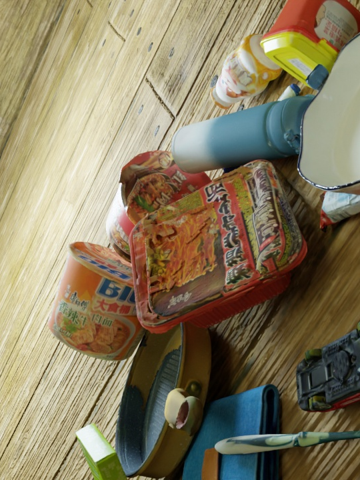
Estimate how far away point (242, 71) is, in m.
0.76
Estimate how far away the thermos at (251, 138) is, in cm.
71.2
